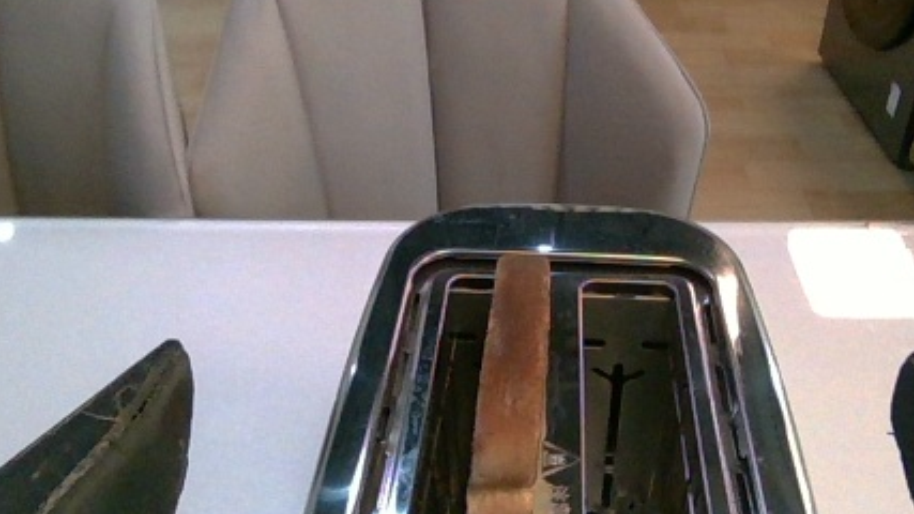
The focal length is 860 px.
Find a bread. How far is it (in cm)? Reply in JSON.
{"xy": [504, 435], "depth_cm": 23.9}
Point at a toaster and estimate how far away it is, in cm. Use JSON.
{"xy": [557, 457], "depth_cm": 26.8}
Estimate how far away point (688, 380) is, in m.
0.302
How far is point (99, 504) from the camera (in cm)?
7.8
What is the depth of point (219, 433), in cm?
52.7
